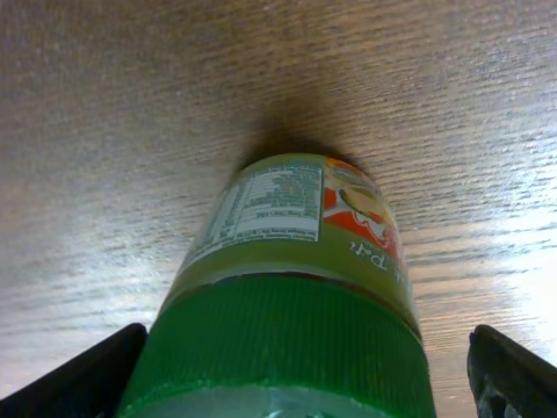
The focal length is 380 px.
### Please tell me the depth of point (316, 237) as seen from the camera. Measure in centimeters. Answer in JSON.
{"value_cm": 8}

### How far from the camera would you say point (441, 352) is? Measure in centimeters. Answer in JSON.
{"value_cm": 17}

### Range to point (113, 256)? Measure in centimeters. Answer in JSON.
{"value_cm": 16}

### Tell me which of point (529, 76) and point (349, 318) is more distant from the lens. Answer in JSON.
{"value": "point (529, 76)"}

